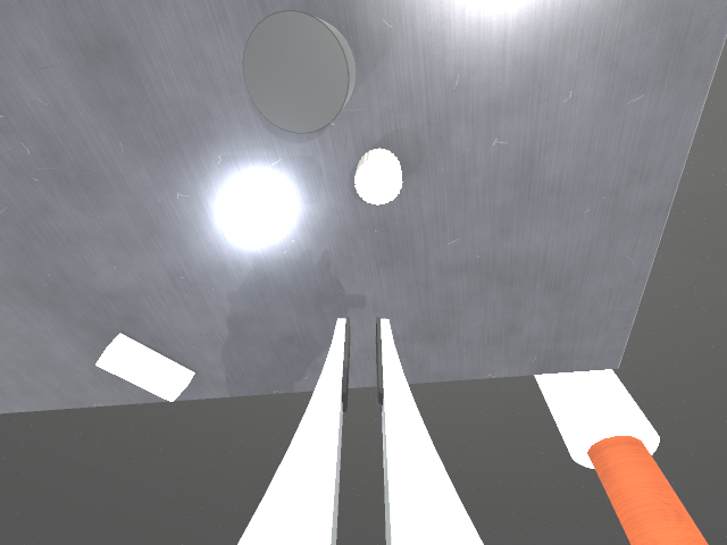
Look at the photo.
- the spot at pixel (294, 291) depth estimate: 305 millimeters.
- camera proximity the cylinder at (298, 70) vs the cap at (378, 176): The cylinder.
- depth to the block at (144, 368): 344 millimeters.
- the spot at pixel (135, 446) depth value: 1932 millimeters.
